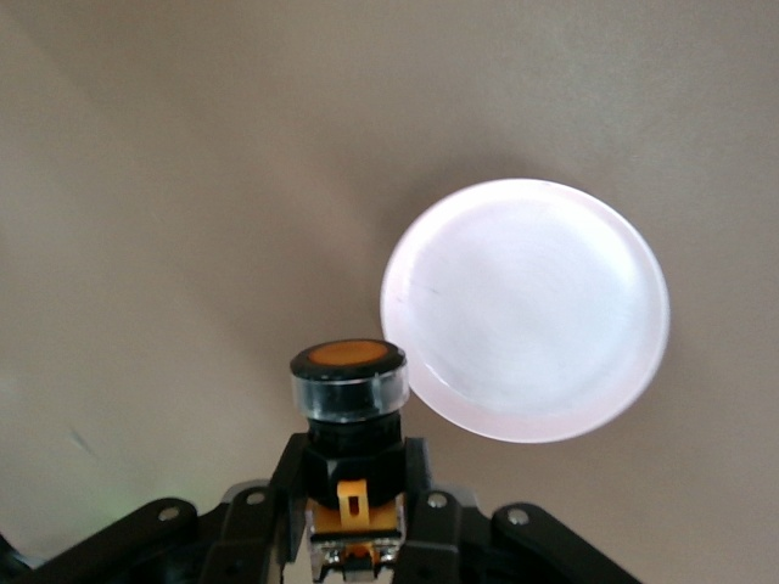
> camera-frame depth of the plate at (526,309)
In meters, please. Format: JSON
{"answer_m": 0.326}
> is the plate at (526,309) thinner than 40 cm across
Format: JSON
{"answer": true}
